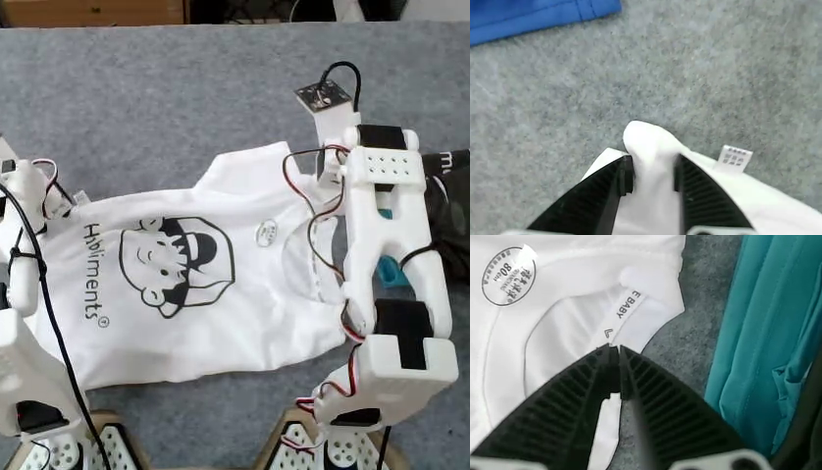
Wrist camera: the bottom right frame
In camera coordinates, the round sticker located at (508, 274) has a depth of 166 mm.
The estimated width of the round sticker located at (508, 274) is 22 mm.
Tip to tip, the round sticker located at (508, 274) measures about 34 mm.
